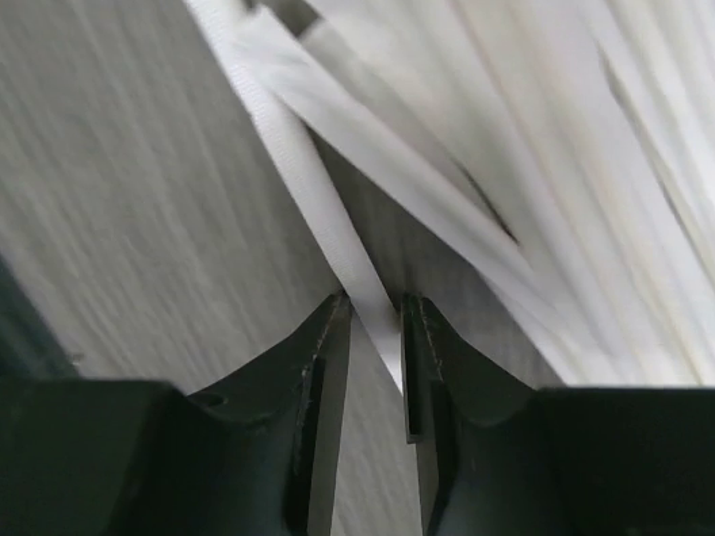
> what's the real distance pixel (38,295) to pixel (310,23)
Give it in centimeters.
10.5 centimeters
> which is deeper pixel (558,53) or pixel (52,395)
pixel (558,53)
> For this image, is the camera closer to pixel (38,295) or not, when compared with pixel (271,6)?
no
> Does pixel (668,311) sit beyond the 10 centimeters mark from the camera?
yes
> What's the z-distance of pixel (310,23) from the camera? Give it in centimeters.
11.0 centimeters
